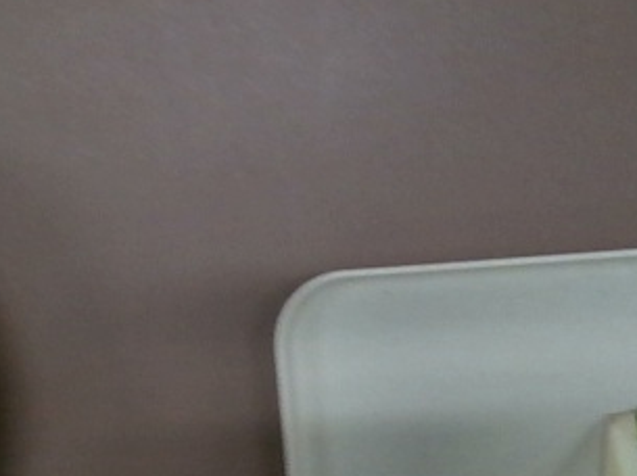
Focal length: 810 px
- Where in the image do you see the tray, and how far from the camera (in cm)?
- (x=468, y=451), 38.4cm
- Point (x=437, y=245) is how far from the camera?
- 37.6cm
